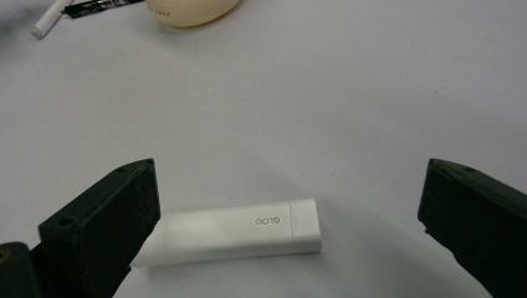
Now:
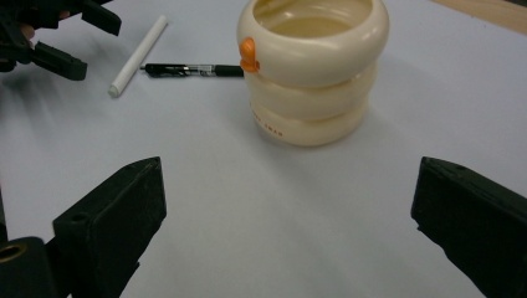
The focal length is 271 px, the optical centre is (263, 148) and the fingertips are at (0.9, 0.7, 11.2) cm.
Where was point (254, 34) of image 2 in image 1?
out of view
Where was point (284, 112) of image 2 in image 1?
out of view
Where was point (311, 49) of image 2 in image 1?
out of view
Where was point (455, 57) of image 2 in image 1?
out of view
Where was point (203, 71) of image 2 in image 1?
[115, 1]
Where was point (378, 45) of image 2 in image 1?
out of view
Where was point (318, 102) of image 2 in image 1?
out of view
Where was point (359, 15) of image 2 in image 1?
out of view
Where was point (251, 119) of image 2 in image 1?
[156, 23]
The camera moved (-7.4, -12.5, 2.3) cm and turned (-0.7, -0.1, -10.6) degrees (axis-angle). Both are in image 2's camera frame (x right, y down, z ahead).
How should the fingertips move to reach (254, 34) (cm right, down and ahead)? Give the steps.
Same point in image 1: out of view, so can't triangulate
Depth by eye ≈ 17.1 cm
Right of the camera = (x - centre x) * depth / focal length = (254 - 263) * 17.1 / 271 = -0.6 cm
Down from the camera = (y - centre y) * depth / focal length = (34 - 148) * 17.1 / 271 = -7.2 cm
Offset = (right, down, depth) - fingertips = (-0.6, -7.2, 17.1) - (0.9, 0.7, 11.2) = (-1.5, -7.9, 5.9) cm
Between the fingers? no
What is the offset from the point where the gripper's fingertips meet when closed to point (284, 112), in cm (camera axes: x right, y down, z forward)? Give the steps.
Same point in image 1: out of view, so can't triangulate
Depth by eye ≈ 19.9 cm
Right of the camera = (x - centre x) * depth / focal length = (284 - 263) * 19.9 / 271 = 1.5 cm
Down from the camera = (y - centre y) * depth / focal length = (112 - 148) * 19.9 / 271 = -2.6 cm
Offset = (right, down, depth) - fingertips = (1.5, -2.6, 19.9) - (0.9, 0.7, 11.2) = (0.6, -3.3, 8.7) cm
Between the fingers? no
